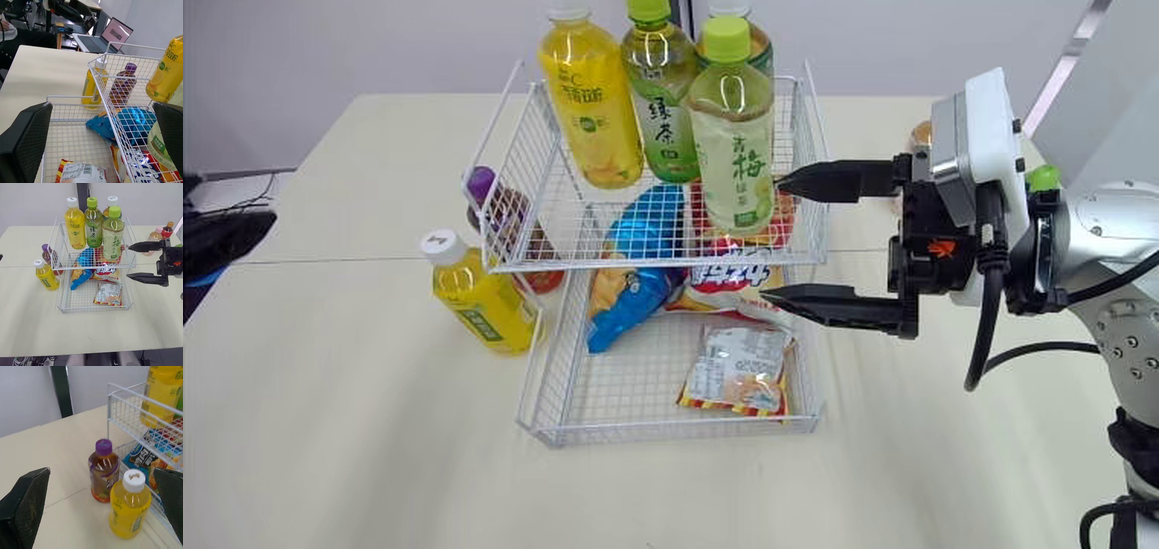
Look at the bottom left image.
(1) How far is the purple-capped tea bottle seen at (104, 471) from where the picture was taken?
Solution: approx. 28 cm
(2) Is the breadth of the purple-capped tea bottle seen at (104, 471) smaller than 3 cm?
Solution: no
